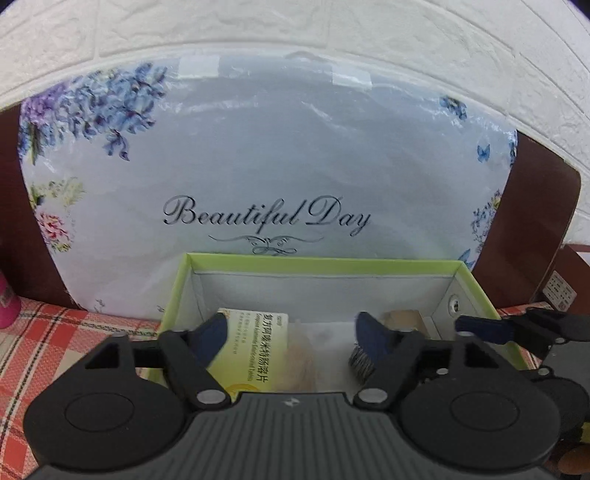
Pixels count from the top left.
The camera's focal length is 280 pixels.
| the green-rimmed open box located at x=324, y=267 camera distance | 24.1 cm |
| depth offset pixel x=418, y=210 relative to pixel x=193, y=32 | 7.6 cm |
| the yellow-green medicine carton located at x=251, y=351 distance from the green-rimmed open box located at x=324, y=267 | 9.6 cm |
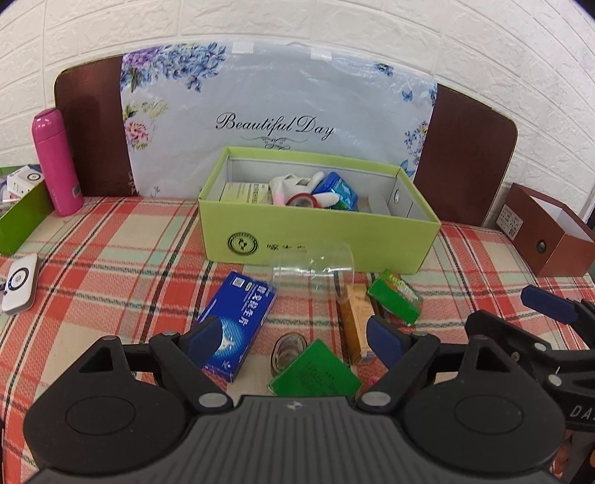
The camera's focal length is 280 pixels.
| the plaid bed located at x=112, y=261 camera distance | 30.6 cm |
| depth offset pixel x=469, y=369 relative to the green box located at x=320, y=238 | -24.0 cm |
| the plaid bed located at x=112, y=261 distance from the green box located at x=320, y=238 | 26.9 cm |
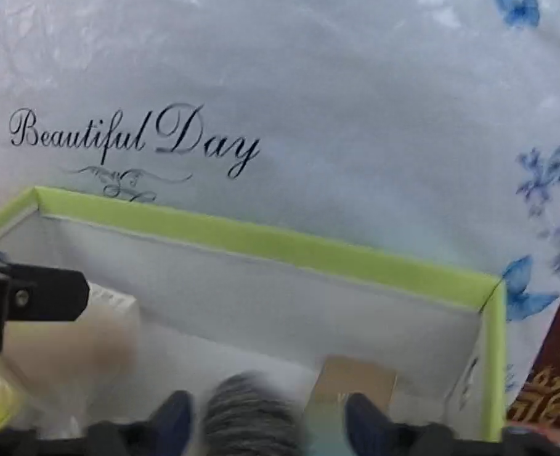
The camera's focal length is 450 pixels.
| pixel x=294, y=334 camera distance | 24.0 cm |
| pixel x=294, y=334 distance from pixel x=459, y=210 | 10.8 cm |
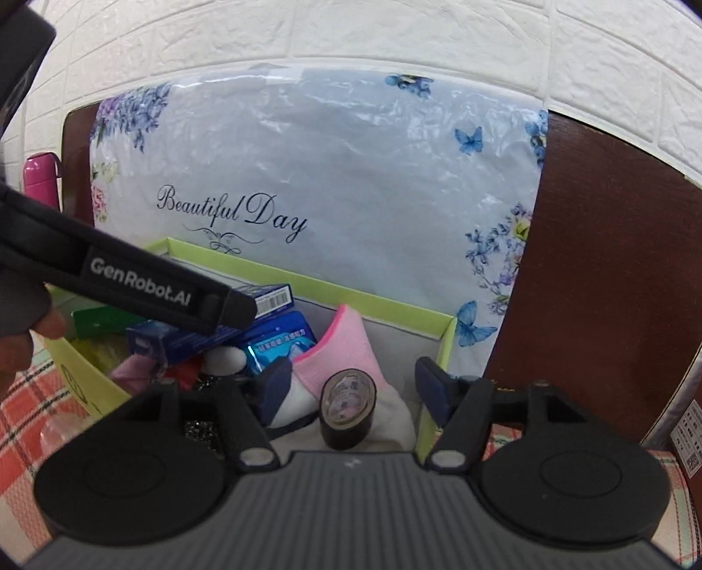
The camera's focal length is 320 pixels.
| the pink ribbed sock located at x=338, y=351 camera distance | 20.4 cm |
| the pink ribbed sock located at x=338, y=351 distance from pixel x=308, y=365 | 2.3 cm |
